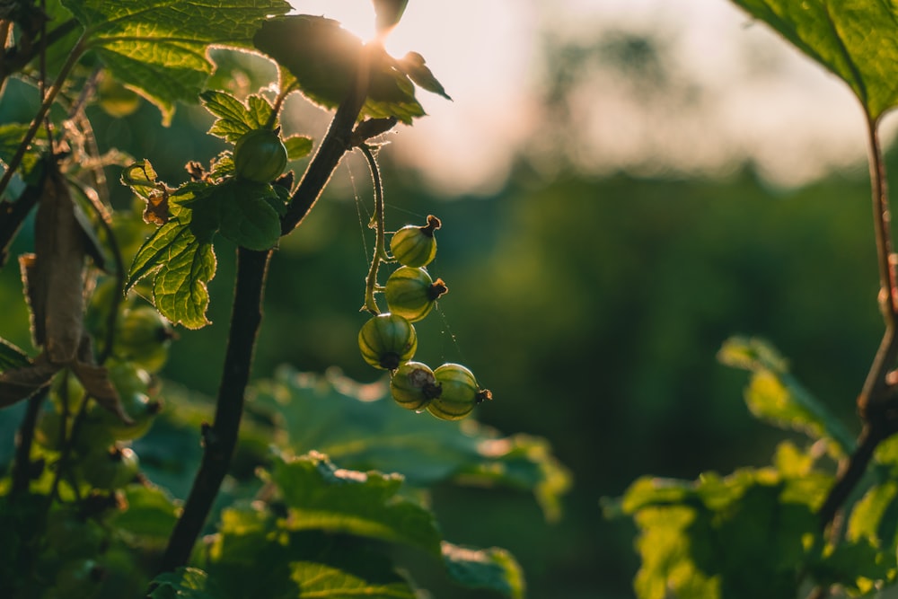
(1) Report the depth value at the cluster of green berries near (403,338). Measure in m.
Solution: 0.214 m
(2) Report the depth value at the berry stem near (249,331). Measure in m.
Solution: 0.215 m
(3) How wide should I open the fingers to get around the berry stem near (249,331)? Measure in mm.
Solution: 5 mm
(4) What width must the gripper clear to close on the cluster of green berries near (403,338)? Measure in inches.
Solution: 0.7 in
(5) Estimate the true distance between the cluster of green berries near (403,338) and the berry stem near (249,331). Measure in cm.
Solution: 2.6 cm
